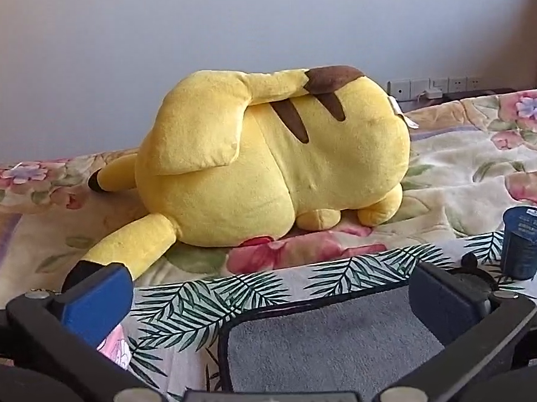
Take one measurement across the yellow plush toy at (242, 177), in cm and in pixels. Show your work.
True size: about 21.9 cm
Opposite edges: (219, 71), (256, 236)
Size in pixels = sqrt((256 - 219)^2 + (236 - 71)^2) = 169 px
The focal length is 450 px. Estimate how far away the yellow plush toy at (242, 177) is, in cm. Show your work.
Distance from the camera = focal length * true size / size in pixels = 450 * 21.9 / 169 = 58.3 cm
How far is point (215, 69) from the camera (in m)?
1.543
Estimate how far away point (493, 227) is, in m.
0.587
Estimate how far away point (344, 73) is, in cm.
60.5
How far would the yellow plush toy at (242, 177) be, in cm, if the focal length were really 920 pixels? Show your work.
Distance from the camera = focal length * true size / size in pixels = 920 * 21.9 / 169 = 119.2 cm
